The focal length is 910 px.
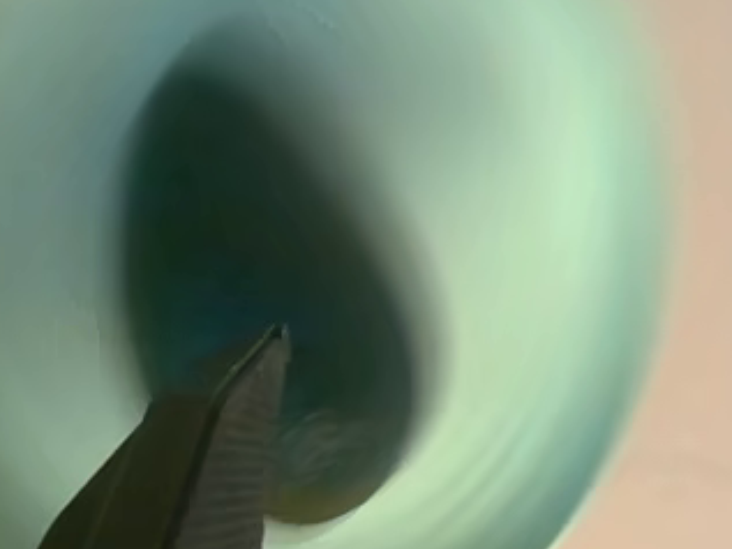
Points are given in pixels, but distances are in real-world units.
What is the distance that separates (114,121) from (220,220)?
28mm

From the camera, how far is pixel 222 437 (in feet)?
0.335

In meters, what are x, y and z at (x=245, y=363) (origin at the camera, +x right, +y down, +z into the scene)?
(-0.015, 0.011, 0.115)

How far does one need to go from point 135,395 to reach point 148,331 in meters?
0.013

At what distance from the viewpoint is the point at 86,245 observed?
0.179m

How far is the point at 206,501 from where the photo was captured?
3.75 inches

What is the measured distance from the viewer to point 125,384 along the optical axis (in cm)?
18.4

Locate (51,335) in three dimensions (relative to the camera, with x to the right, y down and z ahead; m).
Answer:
(-0.058, 0.012, 0.178)

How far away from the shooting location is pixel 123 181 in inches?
7.14

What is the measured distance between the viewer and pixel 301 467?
0.199m

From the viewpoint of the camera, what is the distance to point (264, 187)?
0.194m

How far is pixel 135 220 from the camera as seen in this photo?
7.20 inches

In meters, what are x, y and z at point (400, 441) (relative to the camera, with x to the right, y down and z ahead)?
(0.008, 0.039, 0.209)

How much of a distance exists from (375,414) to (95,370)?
61 millimetres

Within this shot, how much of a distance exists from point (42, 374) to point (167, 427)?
86 millimetres

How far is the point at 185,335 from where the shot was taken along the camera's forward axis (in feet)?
0.617

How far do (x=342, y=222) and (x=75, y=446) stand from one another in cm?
7.1
